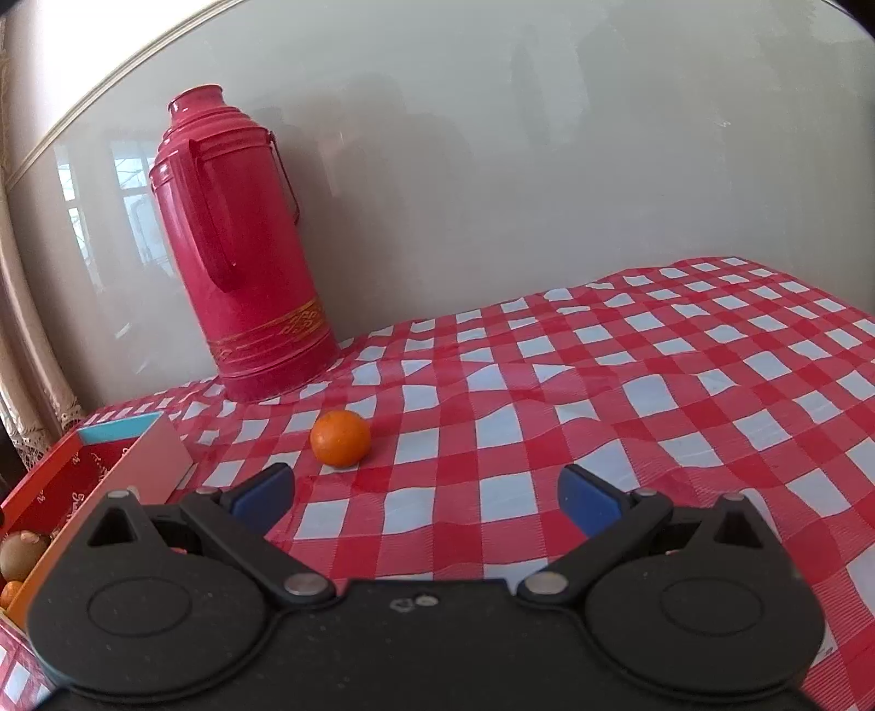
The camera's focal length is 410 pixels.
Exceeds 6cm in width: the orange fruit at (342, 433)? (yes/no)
No
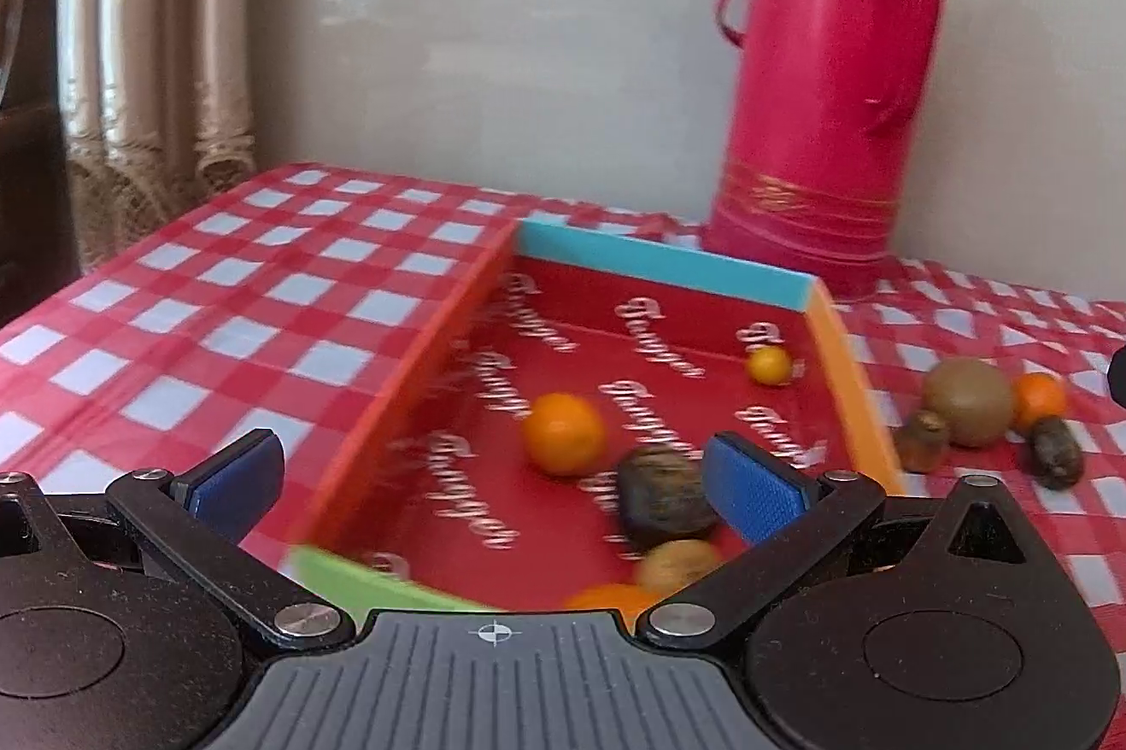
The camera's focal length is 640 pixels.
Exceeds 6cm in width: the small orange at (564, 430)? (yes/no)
No
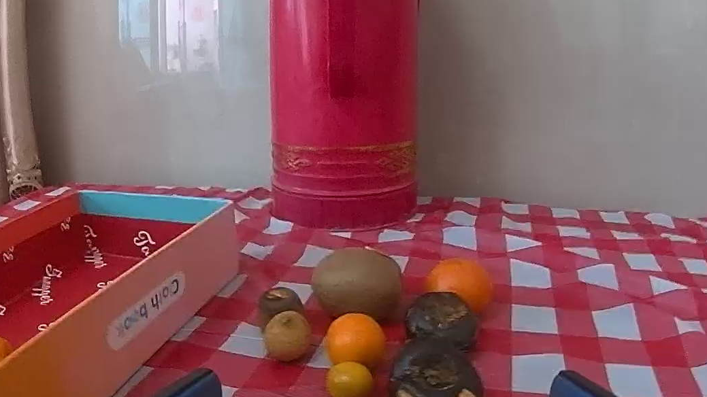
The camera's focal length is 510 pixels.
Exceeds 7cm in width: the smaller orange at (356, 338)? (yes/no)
No
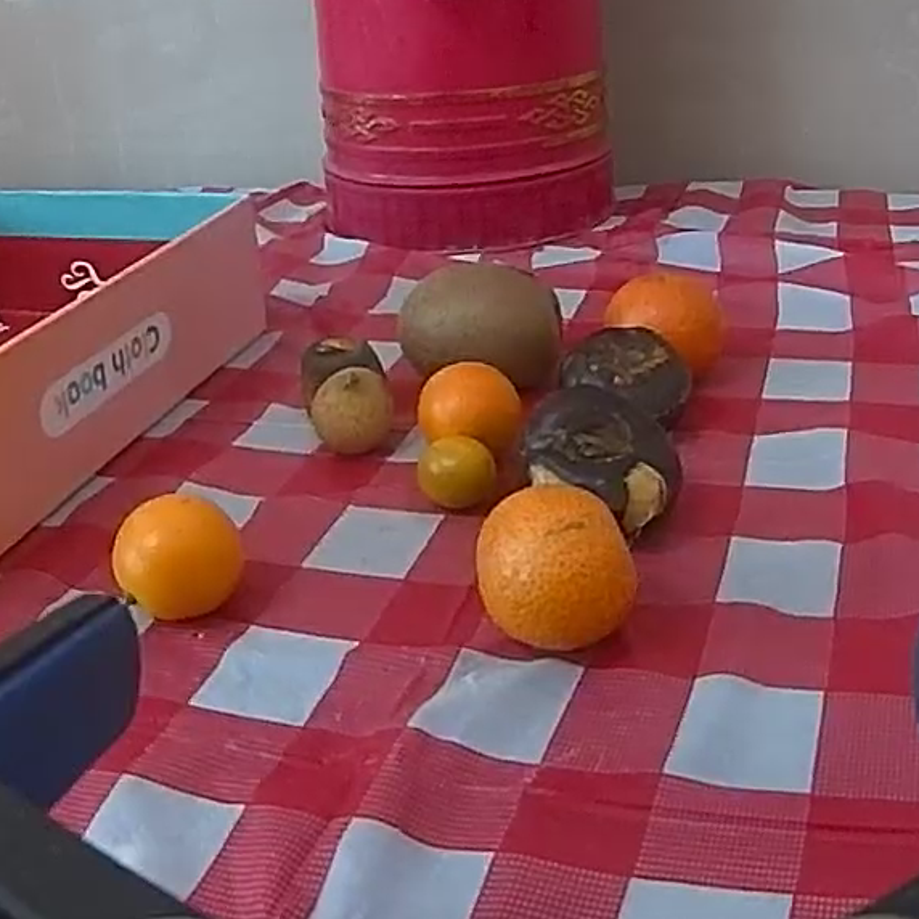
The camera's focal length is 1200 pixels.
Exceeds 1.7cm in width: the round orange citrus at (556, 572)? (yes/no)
Yes
